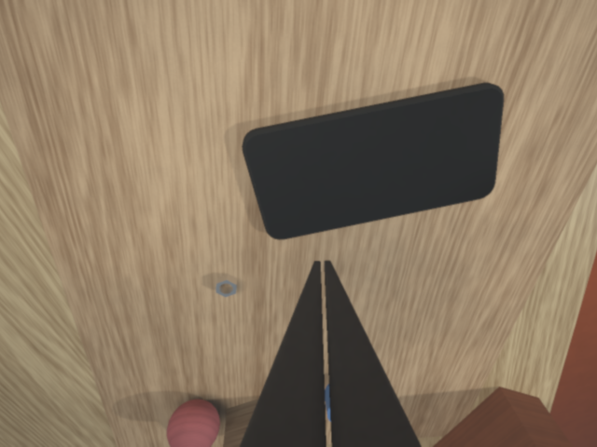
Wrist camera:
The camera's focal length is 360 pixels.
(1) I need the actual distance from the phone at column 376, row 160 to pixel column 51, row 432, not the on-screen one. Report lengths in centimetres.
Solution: 34.4 cm
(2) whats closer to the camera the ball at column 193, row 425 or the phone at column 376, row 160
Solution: the phone
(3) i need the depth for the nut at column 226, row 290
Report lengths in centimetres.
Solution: 24.1 cm
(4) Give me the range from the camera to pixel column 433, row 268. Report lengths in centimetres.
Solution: 24.8 cm
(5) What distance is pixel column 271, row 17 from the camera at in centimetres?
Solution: 16.5 cm
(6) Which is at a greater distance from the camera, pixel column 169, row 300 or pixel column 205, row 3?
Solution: pixel column 169, row 300
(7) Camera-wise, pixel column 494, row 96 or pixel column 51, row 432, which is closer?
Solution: pixel column 494, row 96
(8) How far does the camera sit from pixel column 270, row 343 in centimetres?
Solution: 27.5 cm
